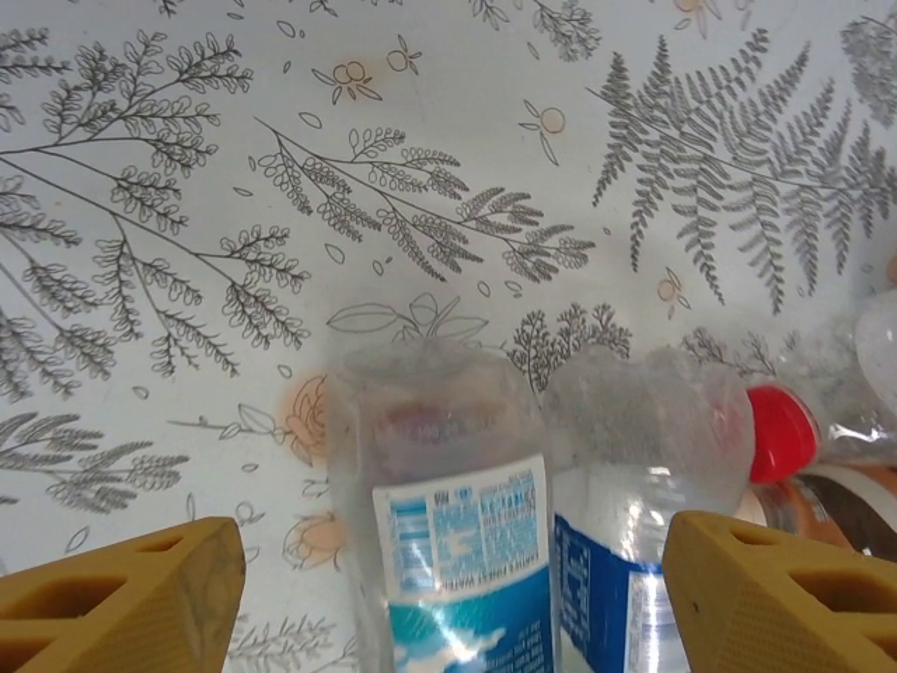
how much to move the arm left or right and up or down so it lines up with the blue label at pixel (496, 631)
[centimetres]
1.0 right, 4.4 down
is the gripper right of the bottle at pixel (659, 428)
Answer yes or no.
no
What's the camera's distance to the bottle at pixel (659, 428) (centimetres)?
14.8
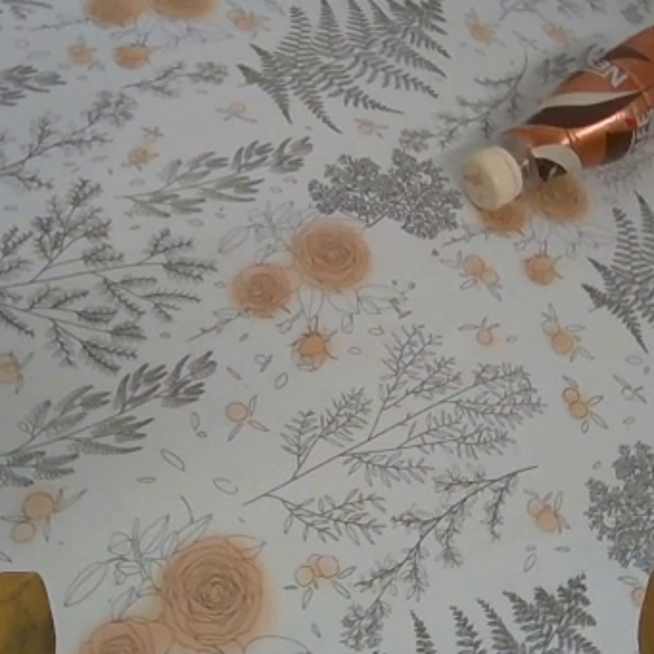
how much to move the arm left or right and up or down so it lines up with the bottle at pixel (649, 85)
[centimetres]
17.0 right, 1.5 up
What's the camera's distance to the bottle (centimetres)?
41.5
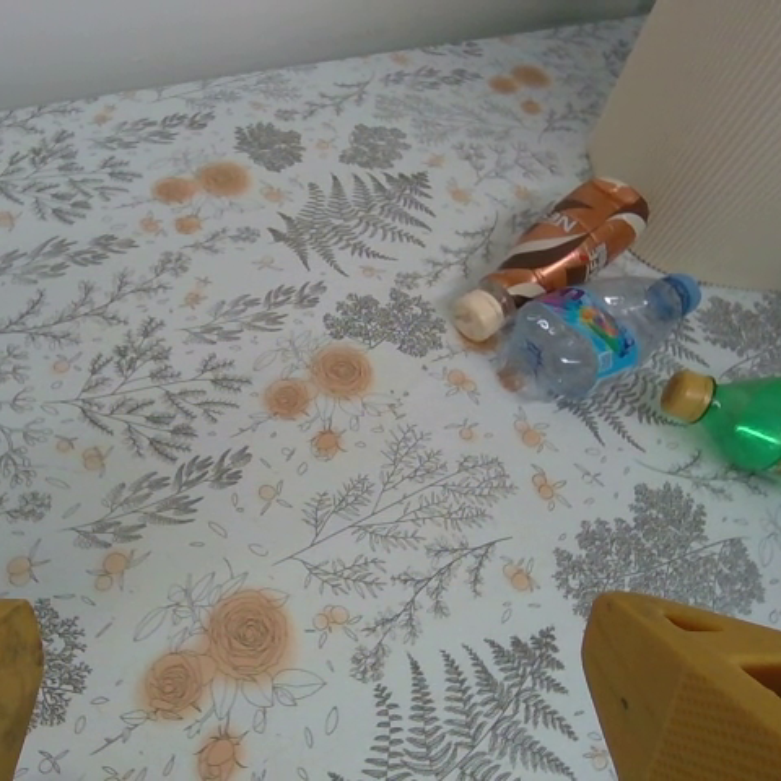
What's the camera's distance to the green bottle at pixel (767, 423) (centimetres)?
37.9
